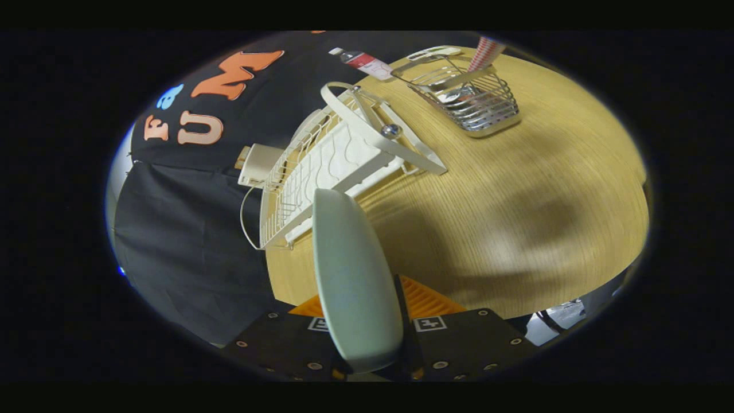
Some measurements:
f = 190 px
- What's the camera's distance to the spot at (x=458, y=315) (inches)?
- 2.7 in.
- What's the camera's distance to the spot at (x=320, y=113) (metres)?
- It's about 0.299 m away.
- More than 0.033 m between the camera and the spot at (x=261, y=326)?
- Yes
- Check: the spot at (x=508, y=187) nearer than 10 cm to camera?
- No
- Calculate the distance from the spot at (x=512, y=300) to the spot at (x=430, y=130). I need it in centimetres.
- Approximately 24.1 cm.
